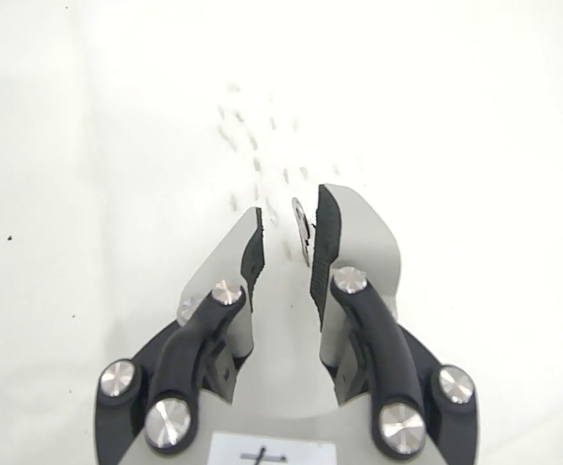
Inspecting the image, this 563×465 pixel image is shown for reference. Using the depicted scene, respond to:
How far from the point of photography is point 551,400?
152 millimetres

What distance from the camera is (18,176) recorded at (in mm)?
154

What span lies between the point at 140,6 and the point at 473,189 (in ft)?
0.763

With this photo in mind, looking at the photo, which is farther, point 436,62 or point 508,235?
point 436,62

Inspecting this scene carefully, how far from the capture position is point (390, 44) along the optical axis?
0.195 m

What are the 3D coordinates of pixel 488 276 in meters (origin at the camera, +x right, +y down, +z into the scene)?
(0.107, 0.022, 0.163)

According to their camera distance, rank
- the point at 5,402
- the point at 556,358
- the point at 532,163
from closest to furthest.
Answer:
1. the point at 5,402
2. the point at 556,358
3. the point at 532,163

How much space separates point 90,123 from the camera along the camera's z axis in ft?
0.538

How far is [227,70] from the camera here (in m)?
0.178

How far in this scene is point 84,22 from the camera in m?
0.180

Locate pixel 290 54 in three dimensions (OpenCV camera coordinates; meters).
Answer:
(0.007, -0.110, 0.185)

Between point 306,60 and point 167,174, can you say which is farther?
point 306,60

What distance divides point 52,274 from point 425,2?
287mm

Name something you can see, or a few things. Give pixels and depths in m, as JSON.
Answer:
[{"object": "small silver key", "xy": [301, 230], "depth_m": 0.157}]

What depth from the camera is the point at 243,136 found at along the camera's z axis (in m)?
0.168

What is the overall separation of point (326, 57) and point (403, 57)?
5.1cm

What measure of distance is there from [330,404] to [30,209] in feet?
0.560

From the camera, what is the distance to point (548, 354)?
0.157 meters
